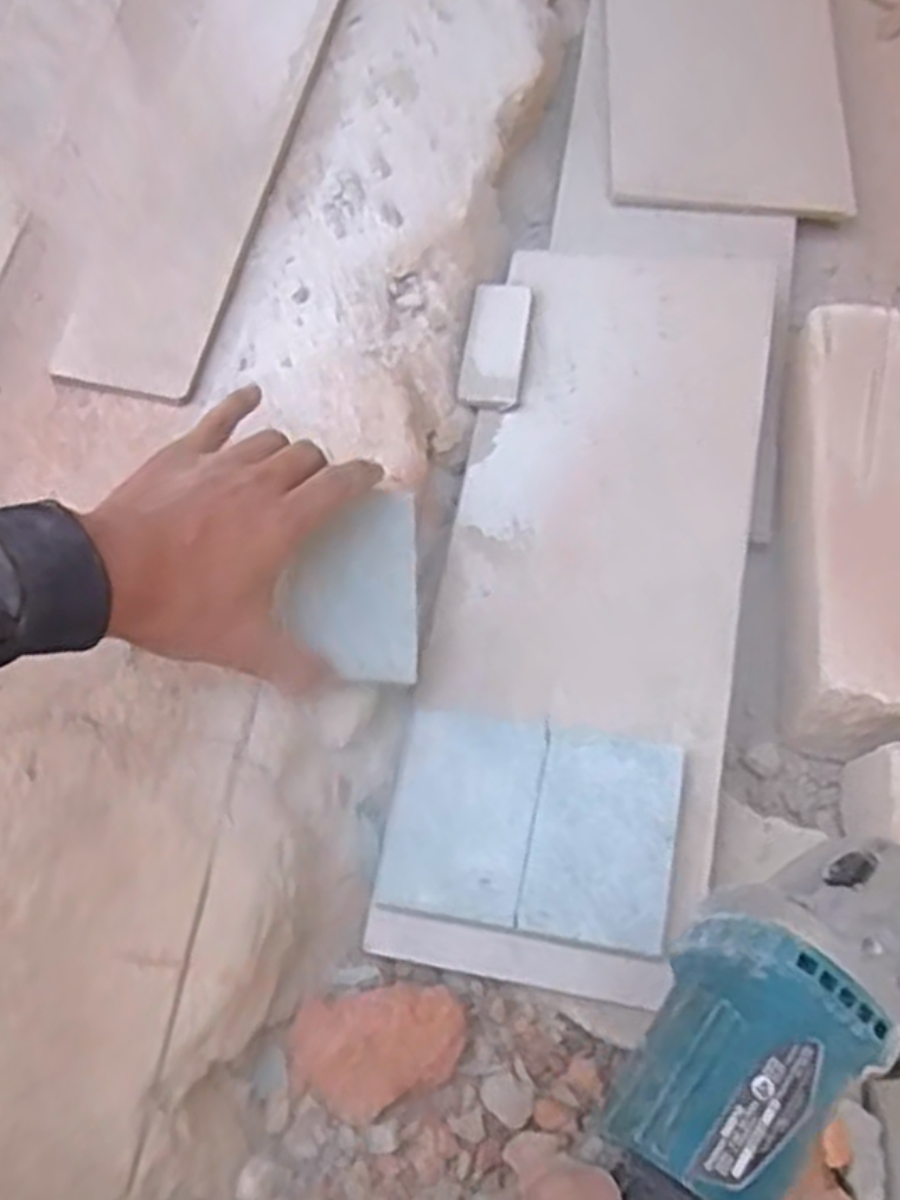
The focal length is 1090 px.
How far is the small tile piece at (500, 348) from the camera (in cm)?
63.5
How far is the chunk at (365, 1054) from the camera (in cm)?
50.5
